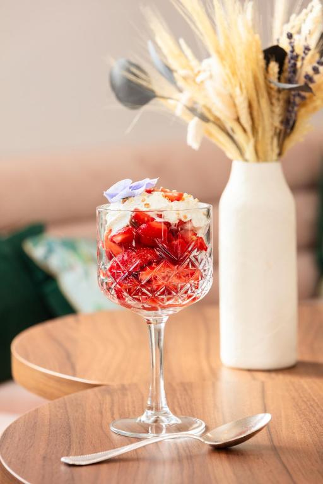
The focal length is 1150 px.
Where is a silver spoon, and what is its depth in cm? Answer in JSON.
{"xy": [208, 438], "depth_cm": 92.7}
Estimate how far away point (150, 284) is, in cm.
94.6
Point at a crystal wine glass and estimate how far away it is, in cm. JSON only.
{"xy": [155, 290], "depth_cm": 94.8}
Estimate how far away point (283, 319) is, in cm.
116.2
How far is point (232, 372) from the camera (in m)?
1.154
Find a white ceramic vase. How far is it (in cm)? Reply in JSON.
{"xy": [258, 269], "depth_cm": 115.5}
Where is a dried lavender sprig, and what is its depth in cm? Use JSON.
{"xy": [292, 80], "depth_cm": 112.6}
